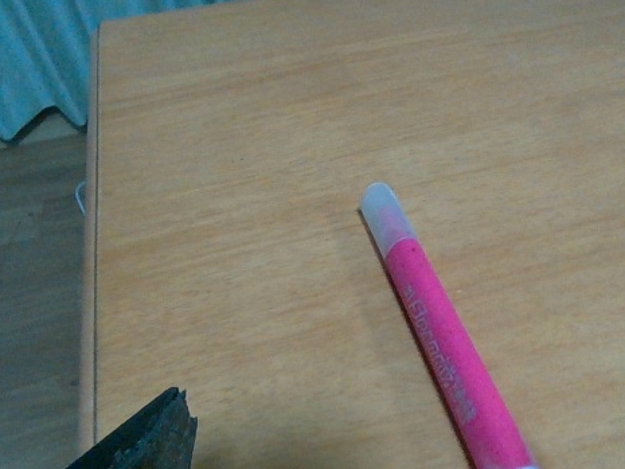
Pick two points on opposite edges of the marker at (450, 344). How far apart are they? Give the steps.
Real span ≈ 1.5 cm
Endpoints: (424, 357), (468, 336)
Span in the image = √((468 − 424)² + (357 − 336)²) = 49 px
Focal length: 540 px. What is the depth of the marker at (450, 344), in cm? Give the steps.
Distance = focal length × real span / span in the image = 540 × 1.5 / 49 = 16.5 cm
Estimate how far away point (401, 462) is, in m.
0.154
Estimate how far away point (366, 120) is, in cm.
28.2
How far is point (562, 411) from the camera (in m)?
0.160
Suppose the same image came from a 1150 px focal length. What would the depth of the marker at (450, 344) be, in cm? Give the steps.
Distance = focal length × real span / span in the image = 1150 × 1.5 / 49 = 35.2 cm
